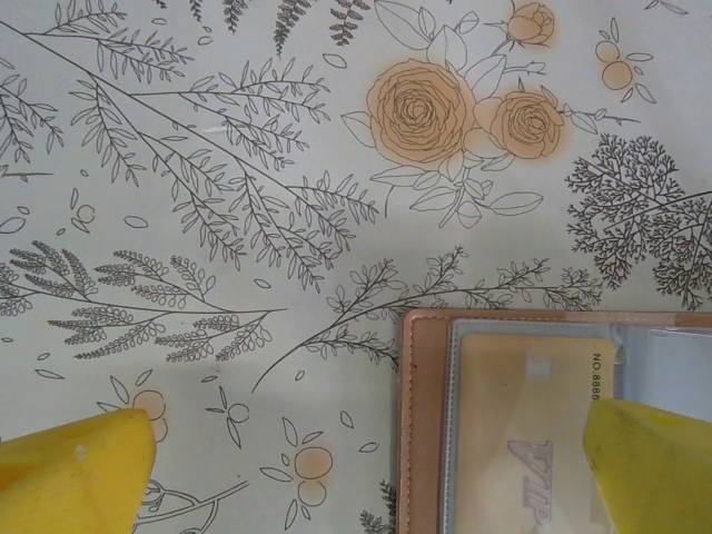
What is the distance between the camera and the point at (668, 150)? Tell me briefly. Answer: Looking through the camera, the point at (668, 150) is about 6.6 in away.
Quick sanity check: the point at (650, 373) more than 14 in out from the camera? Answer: nope
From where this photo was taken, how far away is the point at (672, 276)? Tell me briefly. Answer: The camera sees the point at (672, 276) at a depth of 6.4 in.
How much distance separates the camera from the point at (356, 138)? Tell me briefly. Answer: The range from the camera to the point at (356, 138) is 6.1 in.
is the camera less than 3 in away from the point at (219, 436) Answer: nope
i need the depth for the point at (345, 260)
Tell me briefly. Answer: The camera sees the point at (345, 260) at a depth of 6.0 in.
